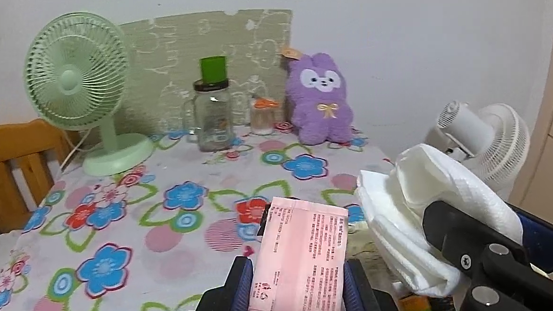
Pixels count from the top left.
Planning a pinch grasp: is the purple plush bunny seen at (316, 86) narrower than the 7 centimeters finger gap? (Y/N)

N

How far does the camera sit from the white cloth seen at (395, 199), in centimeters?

around 12 centimeters

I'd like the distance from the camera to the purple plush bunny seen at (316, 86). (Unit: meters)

around 0.59 meters

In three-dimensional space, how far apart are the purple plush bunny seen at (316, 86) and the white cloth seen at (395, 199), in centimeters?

around 53 centimeters

